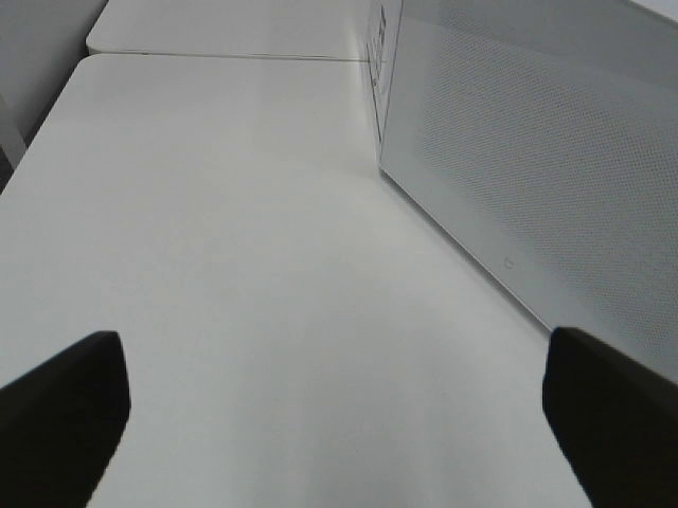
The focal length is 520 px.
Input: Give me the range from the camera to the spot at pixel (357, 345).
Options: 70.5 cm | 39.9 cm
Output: 39.9 cm
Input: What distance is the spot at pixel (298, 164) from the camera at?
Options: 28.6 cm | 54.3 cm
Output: 54.3 cm
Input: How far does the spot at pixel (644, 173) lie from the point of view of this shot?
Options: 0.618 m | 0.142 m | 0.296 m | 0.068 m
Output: 0.296 m
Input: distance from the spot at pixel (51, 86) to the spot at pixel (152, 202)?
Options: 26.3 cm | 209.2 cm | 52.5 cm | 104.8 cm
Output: 26.3 cm
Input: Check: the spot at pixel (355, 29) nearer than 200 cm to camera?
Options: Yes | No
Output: Yes
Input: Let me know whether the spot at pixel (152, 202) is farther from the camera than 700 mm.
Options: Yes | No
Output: No
